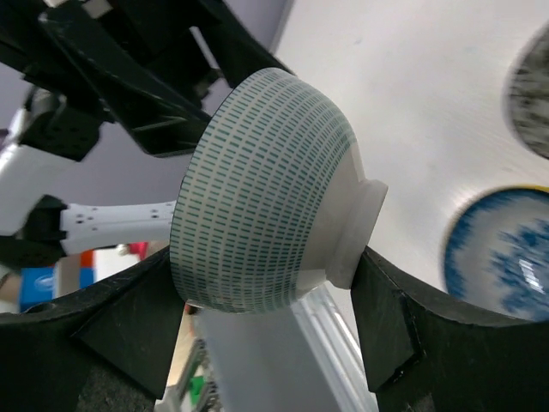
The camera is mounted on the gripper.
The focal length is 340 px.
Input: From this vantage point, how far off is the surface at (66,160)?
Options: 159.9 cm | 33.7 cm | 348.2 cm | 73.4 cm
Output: 33.7 cm
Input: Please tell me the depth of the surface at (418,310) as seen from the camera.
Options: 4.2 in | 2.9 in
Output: 2.9 in
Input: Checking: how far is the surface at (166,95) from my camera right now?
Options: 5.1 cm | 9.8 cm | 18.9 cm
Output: 18.9 cm
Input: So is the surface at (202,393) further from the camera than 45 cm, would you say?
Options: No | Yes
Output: Yes
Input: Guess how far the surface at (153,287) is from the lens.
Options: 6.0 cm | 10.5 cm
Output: 10.5 cm
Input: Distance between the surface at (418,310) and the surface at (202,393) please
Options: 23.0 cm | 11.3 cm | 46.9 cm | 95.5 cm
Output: 95.5 cm
